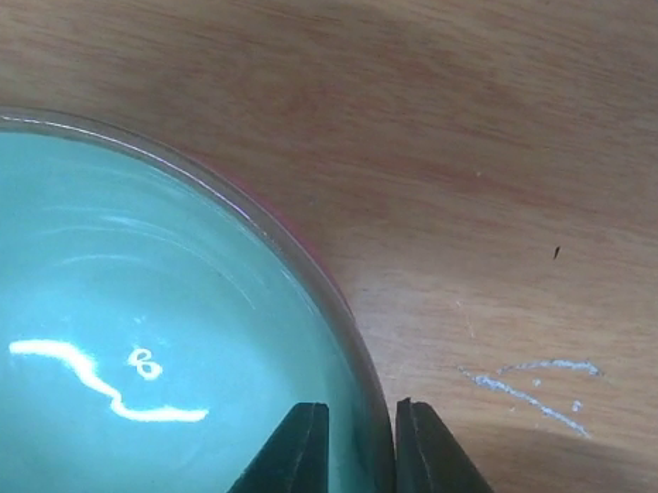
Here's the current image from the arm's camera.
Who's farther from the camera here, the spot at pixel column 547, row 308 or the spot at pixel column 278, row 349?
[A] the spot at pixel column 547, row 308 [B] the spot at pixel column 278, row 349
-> [A]
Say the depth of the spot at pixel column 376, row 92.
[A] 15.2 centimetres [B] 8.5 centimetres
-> [A]
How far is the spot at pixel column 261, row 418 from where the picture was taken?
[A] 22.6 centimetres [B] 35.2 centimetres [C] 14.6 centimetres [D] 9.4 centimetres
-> [C]
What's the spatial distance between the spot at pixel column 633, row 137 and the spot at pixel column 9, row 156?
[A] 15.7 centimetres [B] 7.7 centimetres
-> [A]
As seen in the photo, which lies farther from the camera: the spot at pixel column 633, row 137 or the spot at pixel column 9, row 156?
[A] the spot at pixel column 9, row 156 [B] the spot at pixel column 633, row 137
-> [B]
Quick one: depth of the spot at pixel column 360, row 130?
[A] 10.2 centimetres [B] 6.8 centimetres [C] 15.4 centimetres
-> [C]
